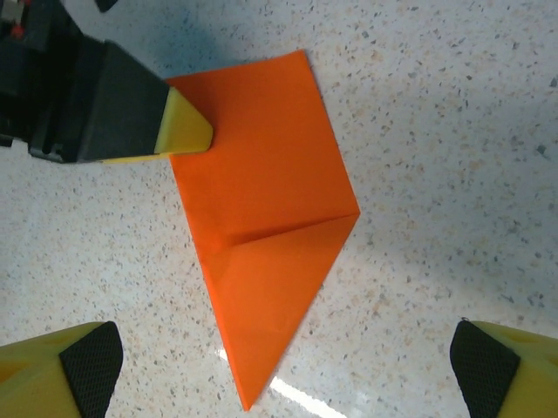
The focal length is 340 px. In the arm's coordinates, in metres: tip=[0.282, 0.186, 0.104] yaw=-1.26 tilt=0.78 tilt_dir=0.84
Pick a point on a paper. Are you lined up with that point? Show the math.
Paper: at (269, 218)
Where the gripper would land, going straight down: (367, 310)
Offset right in the image ≈ -0.053 m
Offset up in the image ≈ 0.052 m
Image right, in the arm's axes = (cos(yaw), sin(yaw)) = (cos(-1.26), sin(-1.26)) = (0.306, -0.952)
Image up, in the arm's axes = (-sin(yaw), cos(yaw)) = (0.952, 0.306)
Move = offset right × image right + offset up × image up = -0.053 × (0.306, -0.952) + 0.052 × (0.952, 0.306) = (0.033, 0.066) m
Target = tip + move = (0.282, 0.186) + (0.033, 0.066) = (0.315, 0.252) m
Length of the move = √(0.033² + 0.066²) = 0.074 m
Lined up (within 0.02 m)? 0.074 ≥ 0.02, so no
